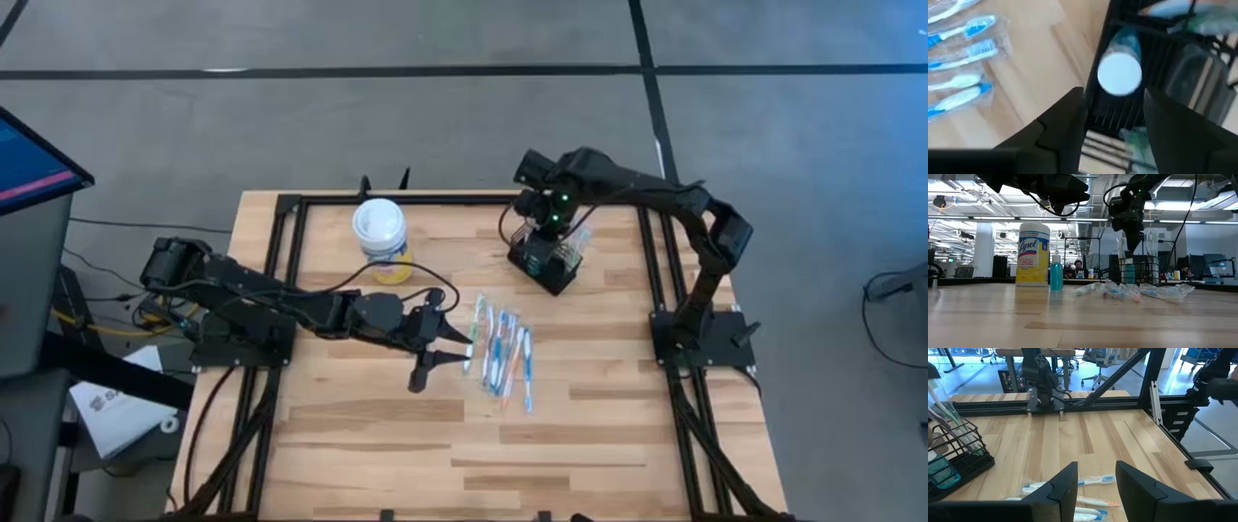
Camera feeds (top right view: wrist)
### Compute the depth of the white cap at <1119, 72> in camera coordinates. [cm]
13.1 cm

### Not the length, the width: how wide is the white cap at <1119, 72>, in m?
0.022 m

